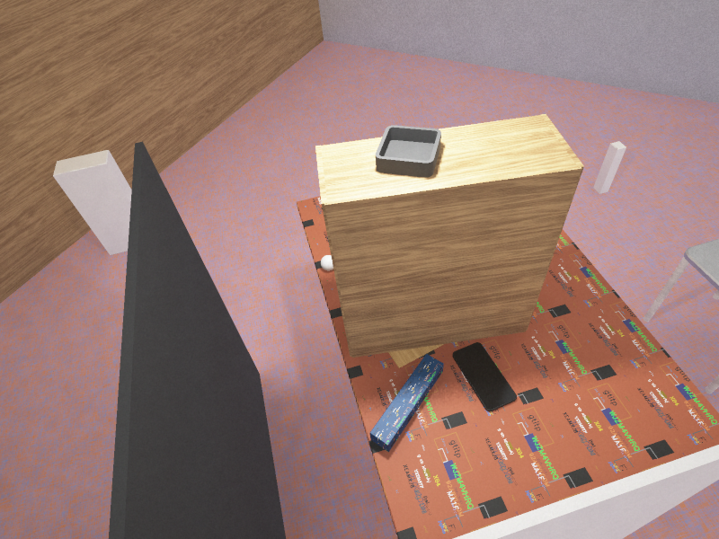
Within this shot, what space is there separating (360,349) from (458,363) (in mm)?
223

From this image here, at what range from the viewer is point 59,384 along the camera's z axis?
220.4cm

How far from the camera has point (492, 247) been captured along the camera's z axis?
85.6cm

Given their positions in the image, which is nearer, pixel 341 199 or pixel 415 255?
pixel 341 199

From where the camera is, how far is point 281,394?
6.811 feet

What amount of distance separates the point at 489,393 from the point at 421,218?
0.45m

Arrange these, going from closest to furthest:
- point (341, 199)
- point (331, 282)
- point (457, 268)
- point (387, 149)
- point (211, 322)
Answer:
point (341, 199) → point (387, 149) → point (457, 268) → point (331, 282) → point (211, 322)

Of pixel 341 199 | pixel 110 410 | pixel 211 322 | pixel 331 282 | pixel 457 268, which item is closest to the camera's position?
pixel 341 199

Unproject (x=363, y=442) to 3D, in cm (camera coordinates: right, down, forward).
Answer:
(1.7, 71.0, 190.8)

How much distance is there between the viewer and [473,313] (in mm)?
1013

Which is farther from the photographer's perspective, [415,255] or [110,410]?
[110,410]

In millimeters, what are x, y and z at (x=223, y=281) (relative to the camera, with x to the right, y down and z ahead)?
(-745, 66, 2544)

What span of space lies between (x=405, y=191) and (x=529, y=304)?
17.86 inches

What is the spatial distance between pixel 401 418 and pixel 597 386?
43.0 centimetres

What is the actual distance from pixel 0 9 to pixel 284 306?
190.6 cm

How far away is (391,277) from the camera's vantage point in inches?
34.83

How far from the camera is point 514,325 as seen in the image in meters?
1.07

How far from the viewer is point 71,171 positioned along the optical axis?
2.31m

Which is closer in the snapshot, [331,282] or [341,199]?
[341,199]

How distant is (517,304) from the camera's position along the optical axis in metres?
1.00

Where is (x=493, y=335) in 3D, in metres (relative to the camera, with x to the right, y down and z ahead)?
(0.316, 0.155, 1.092)

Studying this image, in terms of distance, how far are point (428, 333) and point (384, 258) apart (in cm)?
28.9

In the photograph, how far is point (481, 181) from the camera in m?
0.74
